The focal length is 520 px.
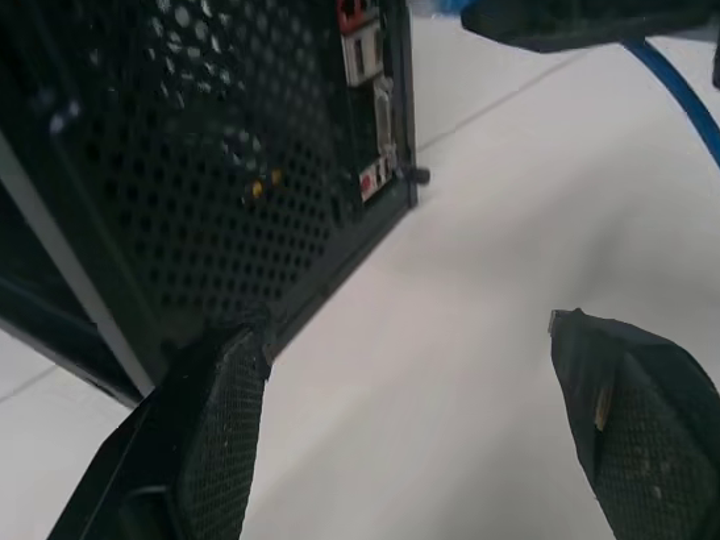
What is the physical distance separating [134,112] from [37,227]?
0.040m

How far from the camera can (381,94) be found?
9.93 inches

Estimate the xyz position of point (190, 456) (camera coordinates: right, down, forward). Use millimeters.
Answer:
(-21, 23, 63)

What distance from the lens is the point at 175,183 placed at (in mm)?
163

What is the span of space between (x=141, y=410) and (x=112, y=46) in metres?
0.105

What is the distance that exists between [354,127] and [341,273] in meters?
0.072

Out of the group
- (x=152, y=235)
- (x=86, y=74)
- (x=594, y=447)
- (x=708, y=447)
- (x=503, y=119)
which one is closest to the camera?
(x=708, y=447)

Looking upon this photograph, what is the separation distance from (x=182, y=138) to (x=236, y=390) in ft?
0.343

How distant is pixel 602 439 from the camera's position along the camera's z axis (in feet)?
0.264

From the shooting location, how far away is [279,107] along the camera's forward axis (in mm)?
194

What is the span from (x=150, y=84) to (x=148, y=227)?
0.041 meters

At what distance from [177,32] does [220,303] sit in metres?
0.092

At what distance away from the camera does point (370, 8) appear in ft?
0.739

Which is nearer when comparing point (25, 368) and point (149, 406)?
point (149, 406)

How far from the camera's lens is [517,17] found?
6.10 inches

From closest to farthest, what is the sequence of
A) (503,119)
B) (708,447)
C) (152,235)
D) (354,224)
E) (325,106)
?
(708,447) < (152,235) < (325,106) < (354,224) < (503,119)

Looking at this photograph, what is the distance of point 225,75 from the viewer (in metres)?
0.169

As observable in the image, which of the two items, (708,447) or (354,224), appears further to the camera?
(354,224)

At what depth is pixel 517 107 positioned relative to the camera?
383mm

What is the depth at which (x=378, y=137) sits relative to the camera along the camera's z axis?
26.1 centimetres

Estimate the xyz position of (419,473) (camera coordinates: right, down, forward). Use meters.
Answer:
(0.021, 0.073, 0.183)

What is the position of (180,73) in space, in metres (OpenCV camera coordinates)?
(-0.053, -0.058, 0.154)

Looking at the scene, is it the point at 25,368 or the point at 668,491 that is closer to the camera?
the point at 668,491
